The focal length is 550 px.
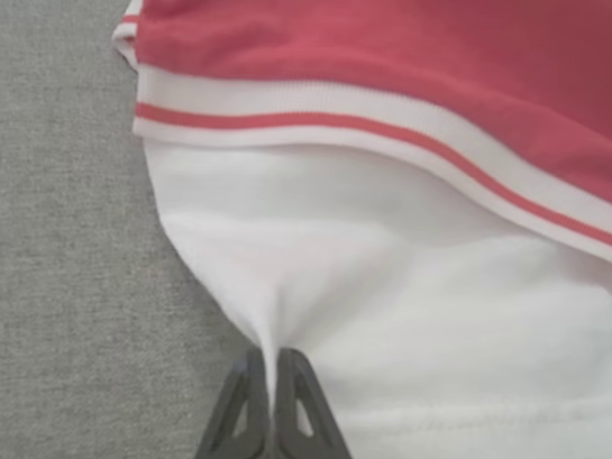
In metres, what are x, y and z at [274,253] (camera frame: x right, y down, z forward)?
(-0.008, 0.006, 0.131)

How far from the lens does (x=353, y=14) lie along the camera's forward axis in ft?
0.514

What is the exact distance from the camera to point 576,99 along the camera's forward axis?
0.530 feet

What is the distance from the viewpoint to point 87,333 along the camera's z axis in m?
0.119

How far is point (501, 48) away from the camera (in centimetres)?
16.1

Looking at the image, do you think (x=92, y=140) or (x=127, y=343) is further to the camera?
(x=92, y=140)

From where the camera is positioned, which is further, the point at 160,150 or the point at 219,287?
the point at 160,150

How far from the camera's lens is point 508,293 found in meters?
0.143

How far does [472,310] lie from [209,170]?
7.6 cm

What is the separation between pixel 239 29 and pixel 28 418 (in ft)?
0.350

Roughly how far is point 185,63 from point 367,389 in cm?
9.4

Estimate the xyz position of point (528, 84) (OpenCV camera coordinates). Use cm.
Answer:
(6.1, -3.9, 16.2)

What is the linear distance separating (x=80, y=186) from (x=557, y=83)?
133mm

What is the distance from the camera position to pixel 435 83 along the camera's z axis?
0.498 ft

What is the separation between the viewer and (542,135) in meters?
0.156

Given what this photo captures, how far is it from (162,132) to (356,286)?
6.4cm

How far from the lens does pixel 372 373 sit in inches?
4.77

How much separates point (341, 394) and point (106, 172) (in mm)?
89

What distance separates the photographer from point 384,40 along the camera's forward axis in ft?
0.511

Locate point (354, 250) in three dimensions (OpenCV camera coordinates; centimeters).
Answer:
(1.2, 0.5, 13.6)
